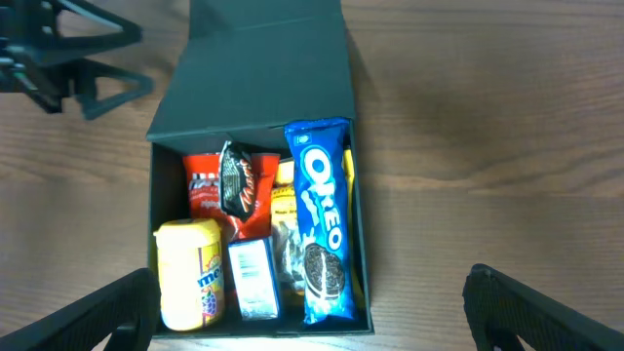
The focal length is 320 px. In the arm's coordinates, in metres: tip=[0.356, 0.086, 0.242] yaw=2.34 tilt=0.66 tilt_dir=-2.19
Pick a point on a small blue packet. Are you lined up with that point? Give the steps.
Small blue packet: pixel (315, 136)
Where the gripper would land if it went straight down: (338, 261)
Error right in the picture ≈ -0.018 m
Error up in the picture ≈ 0.104 m
Picture right, in the arm's axes = (cos(yaw), sin(yaw)) = (cos(2.34), sin(2.34)) = (-0.696, 0.718)
Picture up, in the arm's axes = (-sin(yaw), cos(yaw)) = (-0.718, -0.696)
Move = error right × picture right + error up × picture up = -0.018 × (-0.696, 0.718) + 0.104 × (-0.718, -0.696) = (-0.062, -0.085) m
New position = tip + move = (0.356, 0.086) + (-0.062, -0.085) = (0.294, 0.001) m
Distance to move = √((-0.062)² + (-0.085)²) = 0.105 m
Lined up (within 0.02 m)? 0.105 ≥ 0.02, so no
